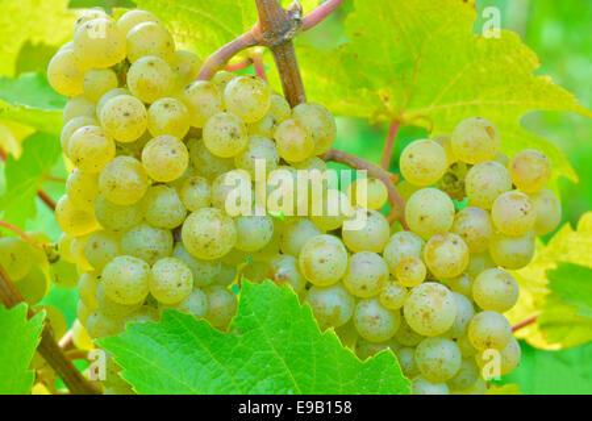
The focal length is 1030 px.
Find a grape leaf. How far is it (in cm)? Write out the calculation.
Location: (249, 353)
Edge pixels: (99, 342), (396, 363)
Size in pixels = √((396 - 99)² + (363 - 342)²) = 298 px
Real size ≈ 7.4 cm
Distance = focal length · real size / size in pixels = 1030 · 7.4 / 298 = 25.6 cm
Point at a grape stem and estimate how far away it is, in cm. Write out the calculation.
Location: (378, 175)
Edge pixels: (330, 149), (408, 226)
Size in pixels = √((408 - 330)² + (226 - 149)²) = 110 px
Real size ≈ 3.1 cm
Distance = focal length · real size / size in pixels = 1030 · 3.1 / 110 = 29.0 cm
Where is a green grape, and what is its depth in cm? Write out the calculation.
Location: (430, 309)
Edge pixels: (426, 336), (433, 283)
Size in pixels = √((433 - 426)² + (336 - 283)²) = 53 px
Real size ≈ 1.4 cm
Distance = focal length · real size / size in pixels = 1030 · 1.4 / 53 = 27.2 cm
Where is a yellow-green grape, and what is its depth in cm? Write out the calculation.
Location: (208, 233)
Edge pixels: (182, 234), (237, 234)
Size in pixels = 237 - 182 = 55 px
Real size ≈ 1.4 cm
Distance = focal length · real size / size in pixels = 1030 · 1.4 / 55 = 26.2 cm
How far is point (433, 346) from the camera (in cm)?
27.7
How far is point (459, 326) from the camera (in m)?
0.28
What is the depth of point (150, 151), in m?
0.26
